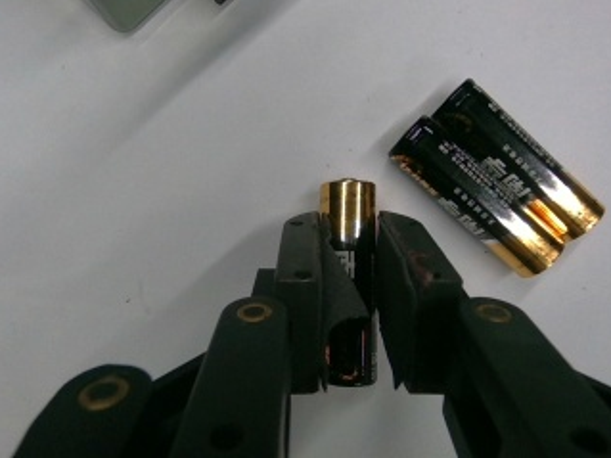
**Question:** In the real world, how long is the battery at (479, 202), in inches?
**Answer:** I make the battery at (479, 202) about 1.9 inches.

